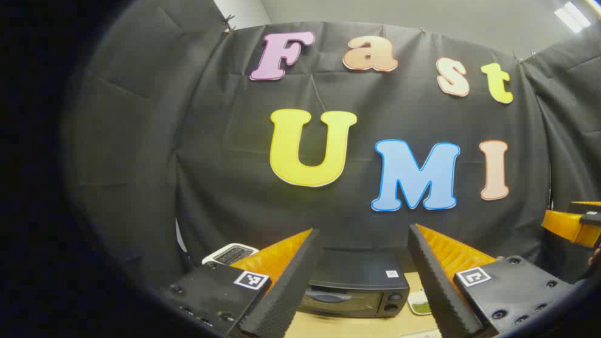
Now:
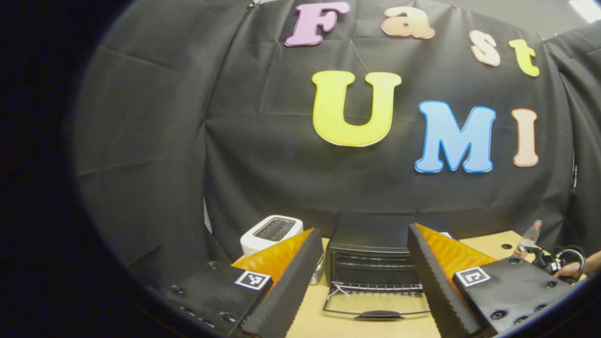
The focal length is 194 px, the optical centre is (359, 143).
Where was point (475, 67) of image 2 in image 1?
[440, 100]
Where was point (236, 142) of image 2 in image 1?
[203, 174]
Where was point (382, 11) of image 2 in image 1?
[346, 42]
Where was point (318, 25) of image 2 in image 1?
[282, 58]
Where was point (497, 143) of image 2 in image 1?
[462, 178]
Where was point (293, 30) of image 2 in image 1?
[258, 63]
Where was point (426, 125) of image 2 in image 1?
[383, 165]
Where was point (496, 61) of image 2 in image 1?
[464, 91]
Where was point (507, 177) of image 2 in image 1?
[473, 211]
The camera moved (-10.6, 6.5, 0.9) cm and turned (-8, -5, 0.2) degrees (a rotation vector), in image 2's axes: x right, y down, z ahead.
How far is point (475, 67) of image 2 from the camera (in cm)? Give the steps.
Match in image 1: (440, 100)
Lens distortion: too large to triangulate
Estimated depth: about 70.1 cm
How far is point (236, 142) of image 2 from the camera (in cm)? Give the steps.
Match in image 1: (203, 174)
Lens distortion: too large to triangulate
Estimated depth: about 69.8 cm
